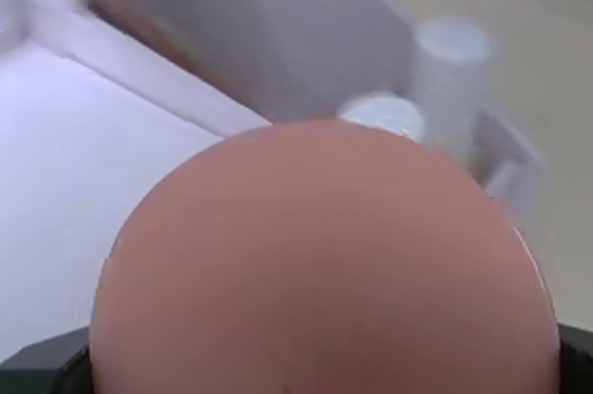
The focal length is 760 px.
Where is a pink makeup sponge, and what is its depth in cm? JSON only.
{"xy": [328, 347], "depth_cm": 8.3}
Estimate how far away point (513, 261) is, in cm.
8.9
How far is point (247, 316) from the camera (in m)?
0.085
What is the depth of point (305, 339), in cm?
8.4
